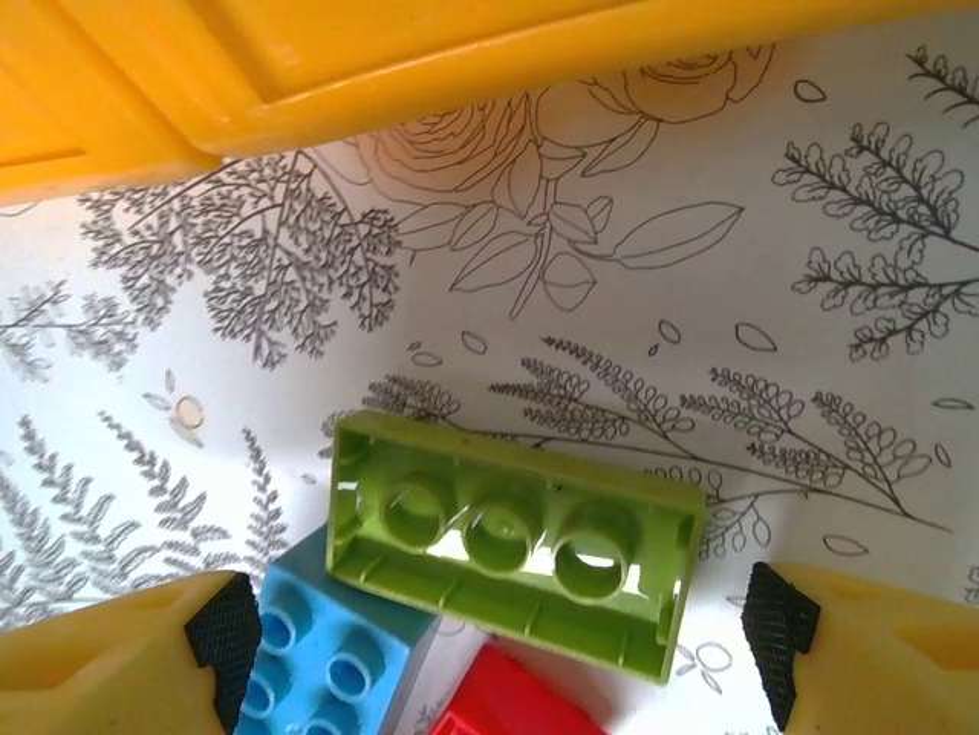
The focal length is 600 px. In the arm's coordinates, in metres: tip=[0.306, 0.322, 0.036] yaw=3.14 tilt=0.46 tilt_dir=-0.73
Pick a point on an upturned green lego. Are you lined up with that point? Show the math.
Upturned green lego: at (513, 544)
Going straight down, the gripper lands at: (521, 565)
Offset right in the picture ~ -0.002 m
Offset up in the picture ~ 0.002 m
Picture right, in the arm's axes = (cos(yaw), sin(yaw)) = (cos(3.14), sin(3.14)) = (-1.000, 0.002)
Picture up, in the arm's axes = (-sin(yaw), cos(yaw)) = (-0.002, -1.000)
Move = offset right * picture right + offset up * picture up = -0.002 * (-1.000, 0.002) + 0.002 * (-0.002, -1.000) = (0.002, -0.002) m
New position = tip + move = (0.306, 0.322) + (0.002, -0.002) = (0.308, 0.320) m
Length of the move = sqrt(0.002**2 + (-0.002)**2) = 0.003 m
Lined up (within 0.02 m)? 0.003 < 0.02, so yes
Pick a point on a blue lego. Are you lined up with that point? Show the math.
Blue lego: at (329, 659)
Going straight down, the gripper lands at: (521, 565)
Offset right in the picture ~ -0.033 m
Offset up in the picture ~ -0.019 m
Picture right, in the arm's axes = (cos(yaw), sin(yaw)) = (cos(3.14), sin(3.14)) = (-1.000, 0.002)
Picture up, in the arm's axes = (-sin(yaw), cos(yaw)) = (-0.002, -1.000)
Move = offset right * picture right + offset up * picture up = -0.033 * (-1.000, 0.002) + (-0.019) * (-0.002, -1.000) = (0.033, 0.019) m
New position = tip + move = (0.306, 0.322) + (0.033, 0.019) = (0.339, 0.341) m
Length of the move = sqrt(0.033**2 + 0.019**2) = 0.038 m
Lined up (within 0.02 m)? 0.038 >= 0.02, so no
